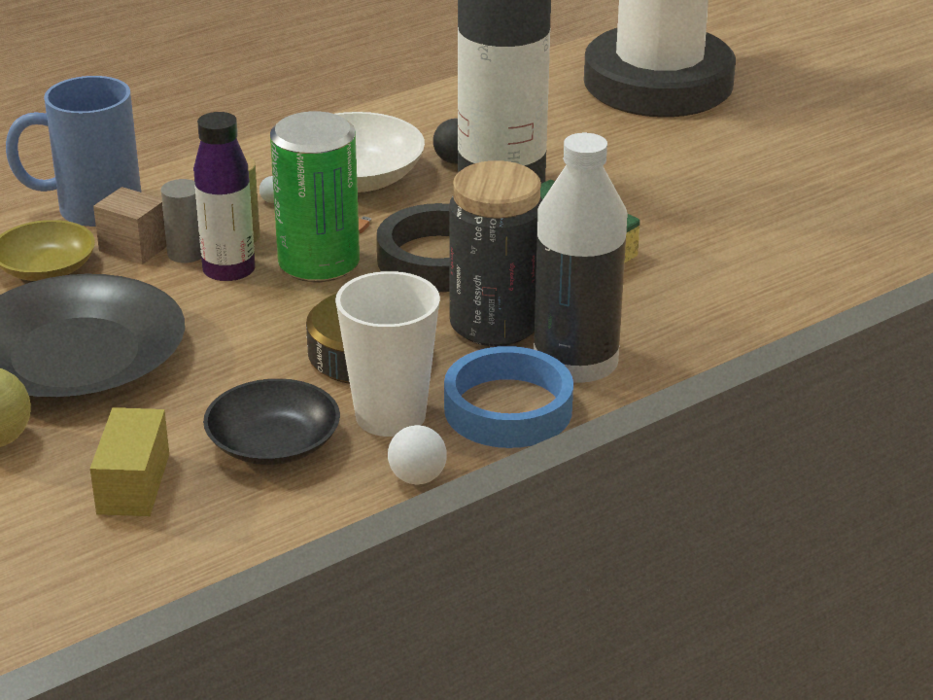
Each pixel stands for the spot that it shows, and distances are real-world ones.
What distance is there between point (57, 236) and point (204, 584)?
1.475ft

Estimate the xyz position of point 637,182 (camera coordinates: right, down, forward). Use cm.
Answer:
(14.9, -14.6, 159.2)

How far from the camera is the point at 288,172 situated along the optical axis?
1.398 meters

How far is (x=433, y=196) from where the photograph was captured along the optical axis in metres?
1.569

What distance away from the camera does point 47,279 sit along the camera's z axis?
1413mm

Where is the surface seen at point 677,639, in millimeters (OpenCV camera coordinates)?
(122, 167, 1051)

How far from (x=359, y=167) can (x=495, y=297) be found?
0.309 m

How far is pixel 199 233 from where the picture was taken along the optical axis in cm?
144.4

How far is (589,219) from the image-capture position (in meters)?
1.266

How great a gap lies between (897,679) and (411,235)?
536mm

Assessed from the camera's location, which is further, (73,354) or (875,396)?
(73,354)

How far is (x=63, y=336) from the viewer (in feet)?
4.519

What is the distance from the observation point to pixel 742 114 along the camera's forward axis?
1.703 metres

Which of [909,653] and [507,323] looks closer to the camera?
[909,653]

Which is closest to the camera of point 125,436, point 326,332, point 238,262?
point 125,436

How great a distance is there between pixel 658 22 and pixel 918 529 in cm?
67.1

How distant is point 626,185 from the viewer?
1587 millimetres

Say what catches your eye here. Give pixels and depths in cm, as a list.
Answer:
- can (315, 195): 140.3 cm
- bowl (45, 249): 148.4 cm
